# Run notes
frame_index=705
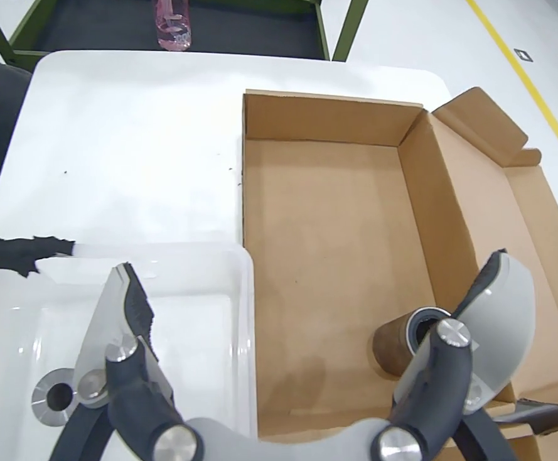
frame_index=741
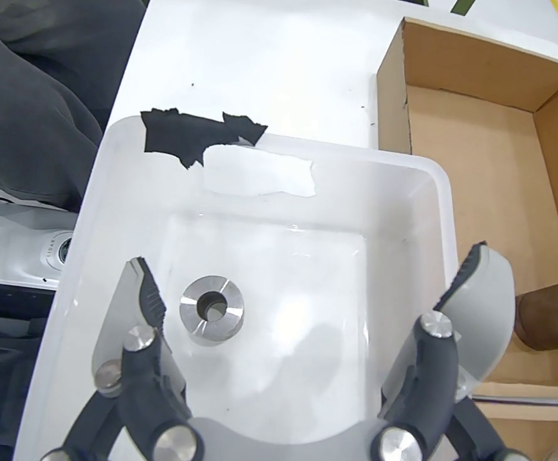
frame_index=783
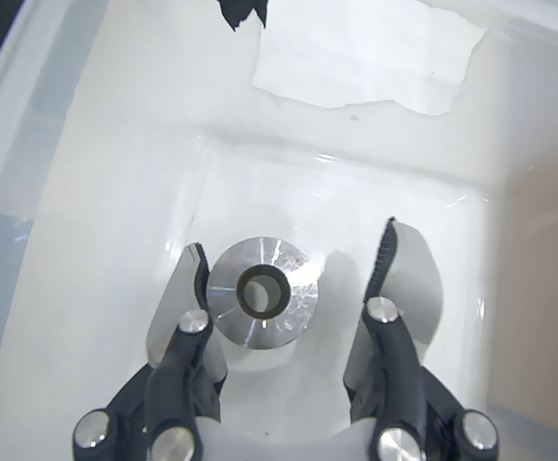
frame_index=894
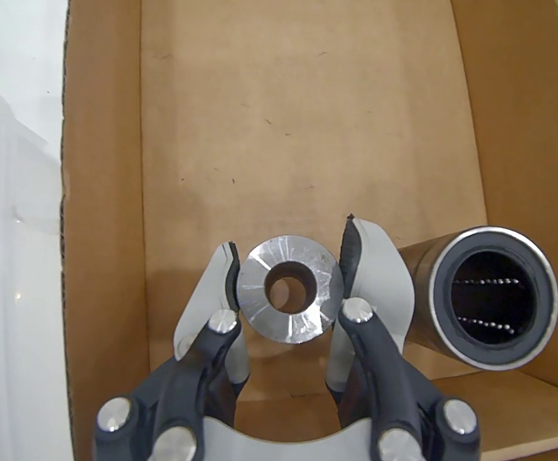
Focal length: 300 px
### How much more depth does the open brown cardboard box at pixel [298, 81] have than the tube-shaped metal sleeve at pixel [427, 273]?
roughly 81 mm

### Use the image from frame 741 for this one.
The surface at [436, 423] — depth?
roughly 63 mm

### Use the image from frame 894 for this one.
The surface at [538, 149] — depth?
roughly 139 mm

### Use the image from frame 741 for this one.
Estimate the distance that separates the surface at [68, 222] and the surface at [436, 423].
roughly 563 mm

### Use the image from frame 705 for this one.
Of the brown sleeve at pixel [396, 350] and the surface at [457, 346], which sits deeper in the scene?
the brown sleeve at pixel [396, 350]

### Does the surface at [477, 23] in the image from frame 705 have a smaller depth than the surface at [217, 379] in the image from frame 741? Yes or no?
no

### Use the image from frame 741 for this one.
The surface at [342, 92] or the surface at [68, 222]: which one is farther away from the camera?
the surface at [68, 222]

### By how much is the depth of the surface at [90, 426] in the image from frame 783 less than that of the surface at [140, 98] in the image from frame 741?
231 mm

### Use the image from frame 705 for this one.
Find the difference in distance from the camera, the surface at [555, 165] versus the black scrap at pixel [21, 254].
roughly 1170 mm

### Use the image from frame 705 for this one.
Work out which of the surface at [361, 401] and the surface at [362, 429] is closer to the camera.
the surface at [362, 429]

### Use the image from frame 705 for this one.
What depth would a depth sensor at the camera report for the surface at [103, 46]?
roughly 685 mm

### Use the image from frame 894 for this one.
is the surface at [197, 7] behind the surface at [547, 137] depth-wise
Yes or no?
yes

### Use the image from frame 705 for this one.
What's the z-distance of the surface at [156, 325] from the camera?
roughly 279 mm

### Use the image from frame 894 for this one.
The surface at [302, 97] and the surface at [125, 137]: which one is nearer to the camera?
the surface at [125, 137]

